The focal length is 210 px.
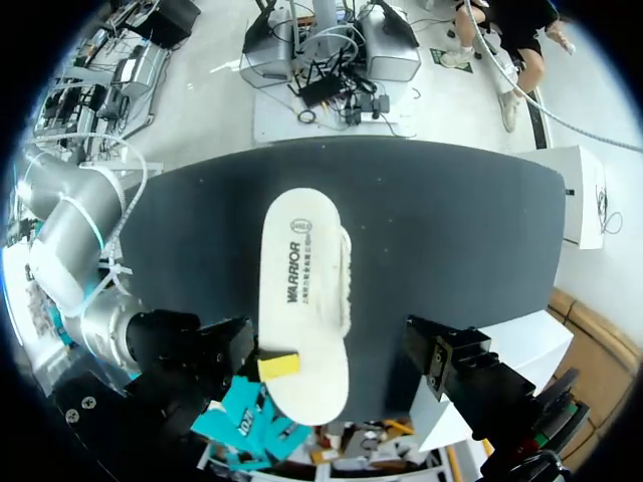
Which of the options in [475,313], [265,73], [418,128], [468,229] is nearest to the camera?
[468,229]

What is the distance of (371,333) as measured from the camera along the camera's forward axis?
1.218 ft

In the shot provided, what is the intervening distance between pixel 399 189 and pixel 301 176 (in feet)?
0.50

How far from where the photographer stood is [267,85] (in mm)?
814

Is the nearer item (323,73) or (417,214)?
(417,214)

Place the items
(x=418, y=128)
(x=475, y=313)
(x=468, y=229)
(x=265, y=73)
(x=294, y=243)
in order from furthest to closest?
(x=418, y=128), (x=265, y=73), (x=475, y=313), (x=468, y=229), (x=294, y=243)

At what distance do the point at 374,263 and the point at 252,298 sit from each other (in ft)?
0.75

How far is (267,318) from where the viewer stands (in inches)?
6.87

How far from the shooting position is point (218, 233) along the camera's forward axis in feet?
1.14

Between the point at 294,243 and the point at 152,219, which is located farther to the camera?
the point at 152,219

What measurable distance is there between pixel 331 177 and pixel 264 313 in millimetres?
222

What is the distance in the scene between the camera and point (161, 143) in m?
1.02

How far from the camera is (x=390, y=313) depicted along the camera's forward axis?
14.06 inches

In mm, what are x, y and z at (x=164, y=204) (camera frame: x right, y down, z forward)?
(-345, -89, 347)

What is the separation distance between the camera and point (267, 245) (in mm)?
173

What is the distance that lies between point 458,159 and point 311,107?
818 millimetres

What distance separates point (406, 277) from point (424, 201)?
12.9 centimetres

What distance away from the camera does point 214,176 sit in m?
0.32

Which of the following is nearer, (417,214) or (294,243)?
(294,243)

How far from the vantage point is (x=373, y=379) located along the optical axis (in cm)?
40.2

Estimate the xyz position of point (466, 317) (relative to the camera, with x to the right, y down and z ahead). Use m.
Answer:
(0.283, 0.145, 0.347)

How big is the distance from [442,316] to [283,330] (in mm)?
320

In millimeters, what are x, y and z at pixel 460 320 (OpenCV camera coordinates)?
(269, 150, 349)
